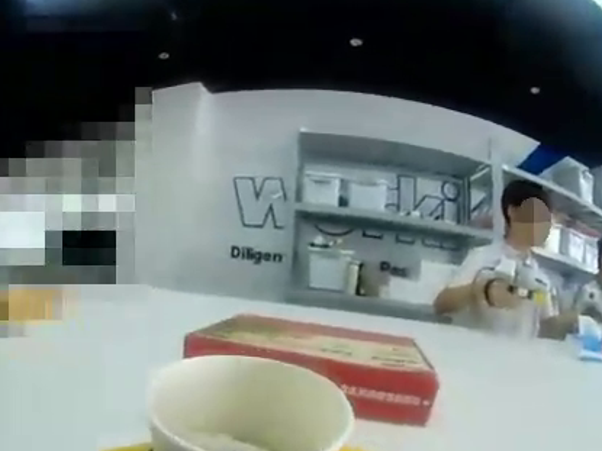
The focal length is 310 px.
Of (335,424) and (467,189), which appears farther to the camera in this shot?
(467,189)

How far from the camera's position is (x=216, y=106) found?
277.4cm

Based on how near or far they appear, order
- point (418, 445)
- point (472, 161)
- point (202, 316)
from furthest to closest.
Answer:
point (472, 161)
point (202, 316)
point (418, 445)

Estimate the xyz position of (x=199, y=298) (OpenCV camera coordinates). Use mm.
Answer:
(-287, 203, 819)

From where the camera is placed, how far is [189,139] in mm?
2550

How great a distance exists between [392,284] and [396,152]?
1.01m

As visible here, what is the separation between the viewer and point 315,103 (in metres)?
2.73

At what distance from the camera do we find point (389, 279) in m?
1.94

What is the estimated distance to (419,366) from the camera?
0.24m

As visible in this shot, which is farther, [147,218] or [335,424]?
[147,218]

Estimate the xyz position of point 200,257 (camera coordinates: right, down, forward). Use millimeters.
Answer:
(-876, 269, 2593)

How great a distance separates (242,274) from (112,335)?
223.0cm

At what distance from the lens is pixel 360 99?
2.71 meters

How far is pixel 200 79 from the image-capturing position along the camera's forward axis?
265.1 centimetres

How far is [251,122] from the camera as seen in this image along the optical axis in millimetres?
2732

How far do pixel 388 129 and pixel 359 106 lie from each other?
33.2 centimetres

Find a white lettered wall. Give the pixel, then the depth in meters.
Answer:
(212, 215), 2.631 meters

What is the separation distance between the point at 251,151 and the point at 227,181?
35.5cm
